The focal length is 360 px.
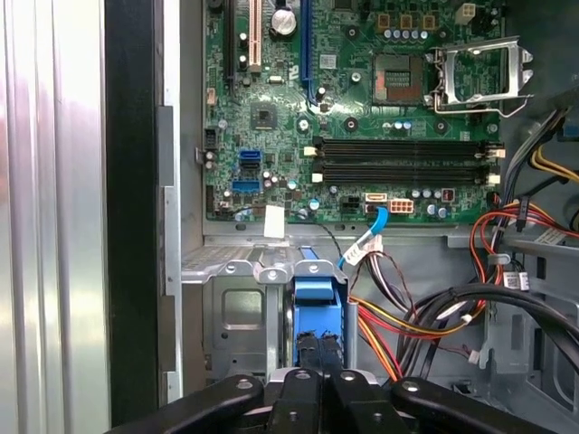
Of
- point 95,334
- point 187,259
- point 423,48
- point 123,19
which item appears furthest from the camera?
point 95,334

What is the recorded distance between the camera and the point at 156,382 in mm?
142

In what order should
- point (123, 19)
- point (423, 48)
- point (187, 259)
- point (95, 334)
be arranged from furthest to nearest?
1. point (95, 334)
2. point (423, 48)
3. point (187, 259)
4. point (123, 19)

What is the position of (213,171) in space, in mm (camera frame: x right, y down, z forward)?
(-62, -41, 293)

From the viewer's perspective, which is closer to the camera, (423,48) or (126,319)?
(126,319)

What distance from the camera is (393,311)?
1.018ft

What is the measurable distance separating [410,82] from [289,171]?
12.4 cm

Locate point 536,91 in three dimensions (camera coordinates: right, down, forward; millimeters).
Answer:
(186, -98, 267)

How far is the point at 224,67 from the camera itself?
28.8cm

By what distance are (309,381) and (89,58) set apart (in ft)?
1.067

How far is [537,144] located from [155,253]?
297mm

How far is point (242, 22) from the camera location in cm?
28.7

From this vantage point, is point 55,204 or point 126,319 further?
point 55,204

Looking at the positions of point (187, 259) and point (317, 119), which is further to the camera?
point (317, 119)

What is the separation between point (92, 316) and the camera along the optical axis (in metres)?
0.314

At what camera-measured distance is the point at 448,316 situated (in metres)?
0.267

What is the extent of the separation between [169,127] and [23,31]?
271 mm

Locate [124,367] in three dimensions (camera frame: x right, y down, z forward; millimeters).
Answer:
(-65, 58, 141)

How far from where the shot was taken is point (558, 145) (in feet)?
1.019

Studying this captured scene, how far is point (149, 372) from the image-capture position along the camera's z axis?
14.1 cm

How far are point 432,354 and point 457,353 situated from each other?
2.7cm

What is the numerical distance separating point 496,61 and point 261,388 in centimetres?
31.8

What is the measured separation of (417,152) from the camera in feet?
0.963
